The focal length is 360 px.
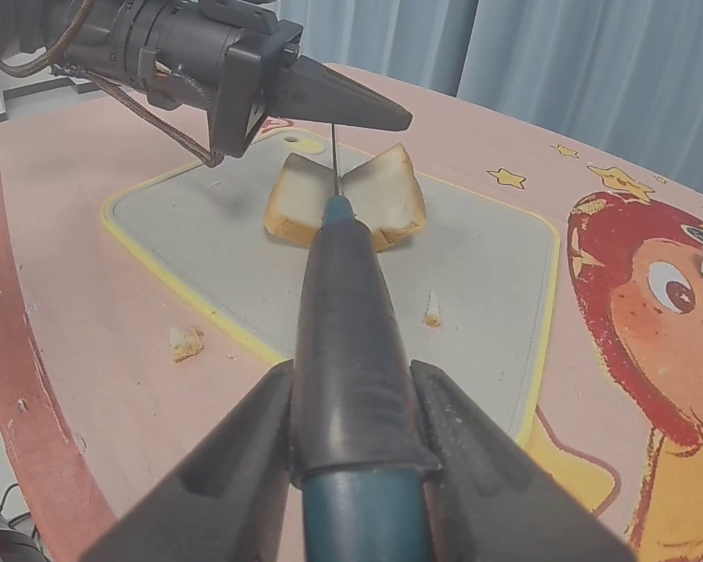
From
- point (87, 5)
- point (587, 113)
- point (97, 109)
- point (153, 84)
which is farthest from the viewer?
point (587, 113)

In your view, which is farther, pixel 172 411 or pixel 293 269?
pixel 293 269

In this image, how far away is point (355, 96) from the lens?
0.169 metres

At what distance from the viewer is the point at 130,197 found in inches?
8.27

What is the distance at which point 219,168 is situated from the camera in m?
0.247

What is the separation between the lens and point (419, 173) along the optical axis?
0.923ft

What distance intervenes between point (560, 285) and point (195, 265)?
0.206 meters

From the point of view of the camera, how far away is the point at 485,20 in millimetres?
727

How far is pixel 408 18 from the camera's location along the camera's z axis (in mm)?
881

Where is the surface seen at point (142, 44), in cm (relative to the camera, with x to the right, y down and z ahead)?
(-10.5, -10.9, 13.4)

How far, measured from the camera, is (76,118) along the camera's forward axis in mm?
295

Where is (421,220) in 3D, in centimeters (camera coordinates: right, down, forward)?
(3.8, -3.2, 19.0)

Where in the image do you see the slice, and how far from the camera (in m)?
[383,192], 0.199 m

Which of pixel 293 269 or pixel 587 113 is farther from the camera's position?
pixel 587 113

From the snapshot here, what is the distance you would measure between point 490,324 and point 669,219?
0.280m

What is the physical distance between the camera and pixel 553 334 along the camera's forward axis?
0.173 metres

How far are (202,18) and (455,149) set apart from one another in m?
0.271

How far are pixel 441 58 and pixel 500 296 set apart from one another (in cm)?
95.5
